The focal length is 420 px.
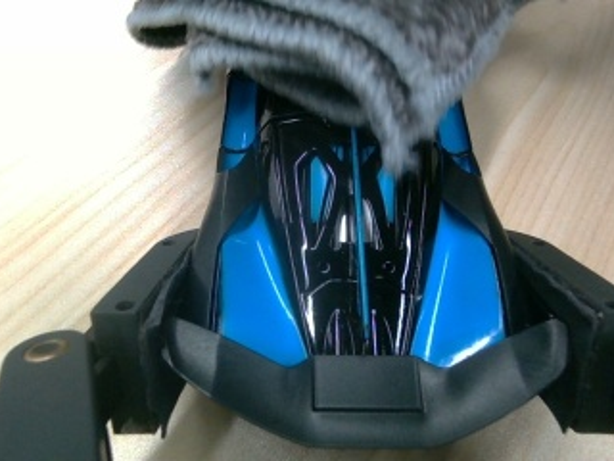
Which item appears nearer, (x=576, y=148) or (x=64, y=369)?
(x=64, y=369)

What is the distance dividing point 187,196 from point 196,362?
0.070 metres

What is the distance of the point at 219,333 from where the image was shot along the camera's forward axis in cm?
6.9

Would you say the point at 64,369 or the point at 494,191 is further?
the point at 494,191

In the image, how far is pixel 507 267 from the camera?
0.074m

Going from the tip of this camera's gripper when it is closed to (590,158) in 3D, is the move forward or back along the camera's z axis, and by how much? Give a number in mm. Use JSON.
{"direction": "forward", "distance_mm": 19}

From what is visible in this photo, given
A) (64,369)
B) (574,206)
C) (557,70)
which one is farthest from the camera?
(557,70)

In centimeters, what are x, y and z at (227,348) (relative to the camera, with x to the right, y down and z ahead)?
(-1.2, 1.8, 6.4)

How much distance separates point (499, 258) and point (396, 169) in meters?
0.024

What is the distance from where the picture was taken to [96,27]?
0.165 meters

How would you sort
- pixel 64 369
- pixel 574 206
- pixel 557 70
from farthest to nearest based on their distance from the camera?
pixel 557 70 → pixel 574 206 → pixel 64 369

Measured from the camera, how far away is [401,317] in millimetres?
68

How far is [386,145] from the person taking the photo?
0.070 m

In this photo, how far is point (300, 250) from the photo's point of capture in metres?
0.073

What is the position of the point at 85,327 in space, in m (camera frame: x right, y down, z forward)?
(-0.056, 0.024, 0.104)

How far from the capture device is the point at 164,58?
0.510 feet

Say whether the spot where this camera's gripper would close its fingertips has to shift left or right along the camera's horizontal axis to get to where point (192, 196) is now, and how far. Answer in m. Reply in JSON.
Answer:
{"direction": "left", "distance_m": 0.044}

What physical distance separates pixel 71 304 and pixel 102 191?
0.036m

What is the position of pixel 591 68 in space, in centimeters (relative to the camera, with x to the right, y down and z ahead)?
(10.6, -6.1, 15.4)

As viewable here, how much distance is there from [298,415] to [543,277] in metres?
0.048

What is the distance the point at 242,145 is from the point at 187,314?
0.117ft

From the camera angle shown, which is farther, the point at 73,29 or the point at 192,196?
the point at 73,29

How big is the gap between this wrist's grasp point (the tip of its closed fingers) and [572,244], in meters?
0.065

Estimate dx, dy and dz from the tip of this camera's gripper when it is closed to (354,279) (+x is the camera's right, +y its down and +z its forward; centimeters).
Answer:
(-0.2, 0.1, -4.3)

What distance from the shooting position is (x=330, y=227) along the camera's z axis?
74 millimetres

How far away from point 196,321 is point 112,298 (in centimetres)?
1.4

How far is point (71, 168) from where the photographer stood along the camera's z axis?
0.129 metres
